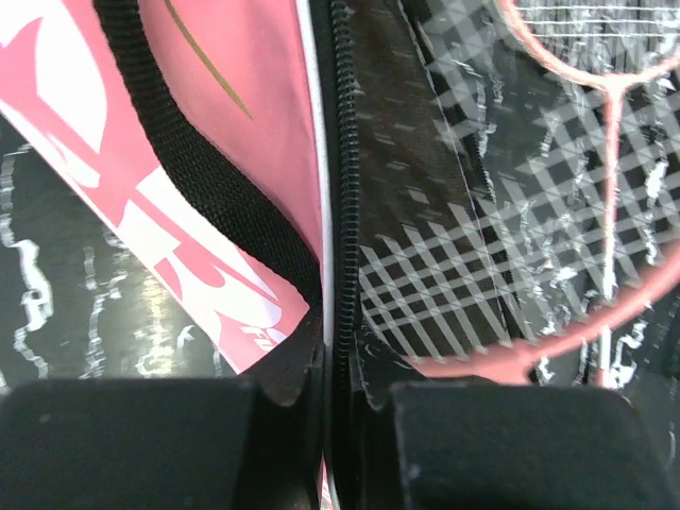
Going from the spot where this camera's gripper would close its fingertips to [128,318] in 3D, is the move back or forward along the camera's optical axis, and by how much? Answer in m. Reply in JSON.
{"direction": "forward", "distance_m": 0.100}

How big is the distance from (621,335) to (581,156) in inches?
5.86

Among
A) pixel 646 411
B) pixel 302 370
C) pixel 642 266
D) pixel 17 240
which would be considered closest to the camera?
pixel 646 411

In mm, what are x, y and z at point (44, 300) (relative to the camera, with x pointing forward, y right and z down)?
(238, -173, 24)

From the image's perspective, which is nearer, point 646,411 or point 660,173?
point 646,411

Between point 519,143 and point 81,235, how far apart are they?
284 mm

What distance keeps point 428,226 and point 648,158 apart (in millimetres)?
178

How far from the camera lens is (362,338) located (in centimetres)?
10.6

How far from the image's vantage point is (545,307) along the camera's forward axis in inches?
12.22

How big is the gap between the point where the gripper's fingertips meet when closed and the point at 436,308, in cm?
17.1

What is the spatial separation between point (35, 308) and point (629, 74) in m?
0.419

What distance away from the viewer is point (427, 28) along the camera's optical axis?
0.844 feet

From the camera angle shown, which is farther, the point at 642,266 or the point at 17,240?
the point at 642,266

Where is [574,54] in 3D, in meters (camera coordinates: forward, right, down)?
(0.281, 0.160, -0.140)

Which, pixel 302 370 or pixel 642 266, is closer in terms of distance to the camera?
pixel 302 370

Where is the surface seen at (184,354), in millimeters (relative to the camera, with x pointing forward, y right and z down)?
(260, -99, 60)

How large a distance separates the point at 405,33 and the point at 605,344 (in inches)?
10.86

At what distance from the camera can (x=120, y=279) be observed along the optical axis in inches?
9.63

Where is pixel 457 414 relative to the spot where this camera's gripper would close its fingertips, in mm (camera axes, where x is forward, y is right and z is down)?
(-112, 12, -5)

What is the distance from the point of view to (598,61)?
11.25 inches

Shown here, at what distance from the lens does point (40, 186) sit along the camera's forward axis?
0.748ft

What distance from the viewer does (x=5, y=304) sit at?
0.767 ft

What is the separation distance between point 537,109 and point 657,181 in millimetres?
119

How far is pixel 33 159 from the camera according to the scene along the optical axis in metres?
0.225

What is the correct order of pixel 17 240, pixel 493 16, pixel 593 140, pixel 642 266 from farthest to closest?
pixel 642 266, pixel 593 140, pixel 493 16, pixel 17 240

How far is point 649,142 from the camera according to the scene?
1.003ft

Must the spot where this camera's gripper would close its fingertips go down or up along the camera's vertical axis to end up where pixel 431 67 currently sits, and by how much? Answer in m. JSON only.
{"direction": "up", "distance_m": 0.142}
